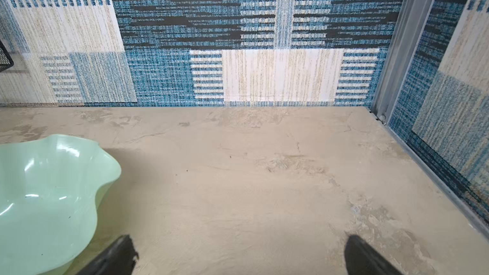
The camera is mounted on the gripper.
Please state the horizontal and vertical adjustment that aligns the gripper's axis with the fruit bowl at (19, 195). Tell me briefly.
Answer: Shift 26.1 centimetres to the left and 9.7 centimetres down.
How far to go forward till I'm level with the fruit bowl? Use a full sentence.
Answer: The fingertips would draw level with the fruit bowl after a forward move of 13.7 centimetres.
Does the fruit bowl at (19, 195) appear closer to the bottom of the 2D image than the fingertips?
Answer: No.
